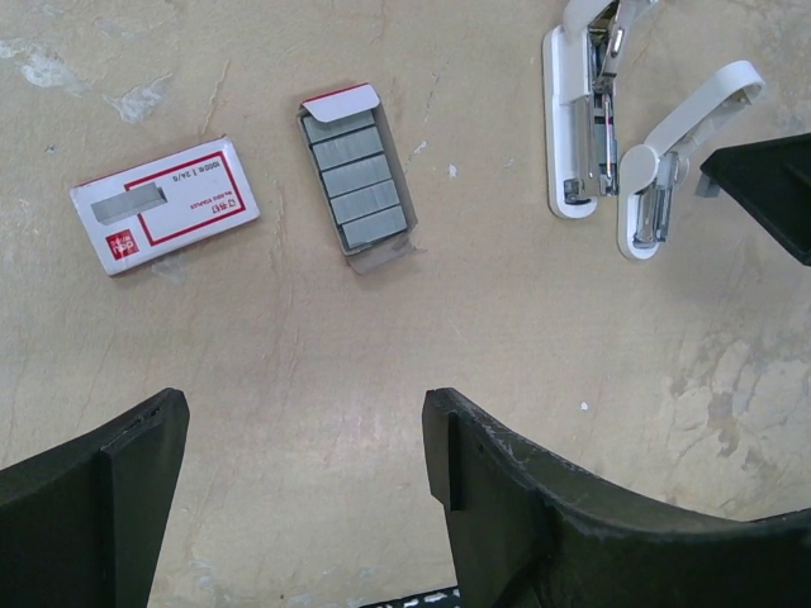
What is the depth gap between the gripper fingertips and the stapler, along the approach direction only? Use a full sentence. Measured along the approach axis, the fingertips are short of the stapler by 186 mm.
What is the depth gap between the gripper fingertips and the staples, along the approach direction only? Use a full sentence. Measured along the approach axis, the fingertips are short of the staples by 140 mm.
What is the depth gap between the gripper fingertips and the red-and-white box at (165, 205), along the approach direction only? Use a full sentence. Measured along the approach axis, the fingertips are short of the red-and-white box by 101 mm.
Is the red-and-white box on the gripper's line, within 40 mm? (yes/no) no
